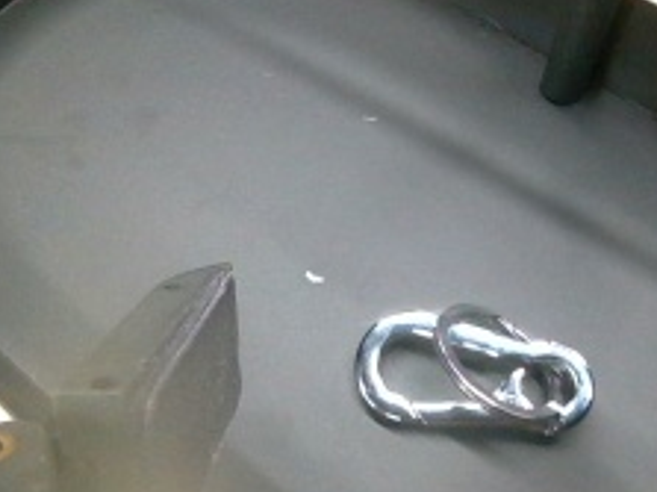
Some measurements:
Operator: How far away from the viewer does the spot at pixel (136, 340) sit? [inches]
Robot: 3.1 inches
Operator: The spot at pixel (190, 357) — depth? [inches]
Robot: 3.1 inches
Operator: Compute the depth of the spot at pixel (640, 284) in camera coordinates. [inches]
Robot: 5.6 inches
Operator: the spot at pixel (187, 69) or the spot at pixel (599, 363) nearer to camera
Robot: the spot at pixel (599, 363)
